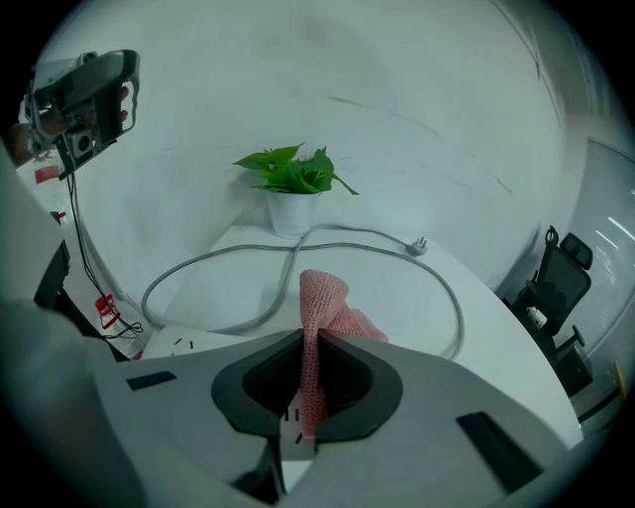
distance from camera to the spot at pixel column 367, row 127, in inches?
11.0
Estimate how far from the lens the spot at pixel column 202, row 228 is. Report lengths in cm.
35.1
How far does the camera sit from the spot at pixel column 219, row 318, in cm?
14.2
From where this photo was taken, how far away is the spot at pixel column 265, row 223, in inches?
14.7
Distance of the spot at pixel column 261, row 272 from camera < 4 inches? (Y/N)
N
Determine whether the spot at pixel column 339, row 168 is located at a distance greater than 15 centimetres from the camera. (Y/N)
Y
